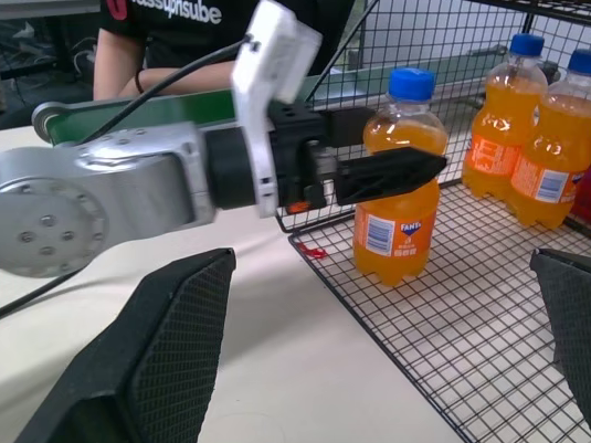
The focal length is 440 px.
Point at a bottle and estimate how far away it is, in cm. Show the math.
Pixel: (516, 85)
Edge pixels: (480, 197), (531, 36)
Size in the image = sqrt((531 - 480)^2 + (197 - 36)^2) = 169 px
Physical size ≈ 15.7 cm
Depth = focal length * physical size / size in the image = 440 * 15.7 / 169 = 40.9 cm
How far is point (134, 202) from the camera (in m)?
0.218
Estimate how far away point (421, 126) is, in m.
0.281
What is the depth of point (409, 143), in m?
0.281
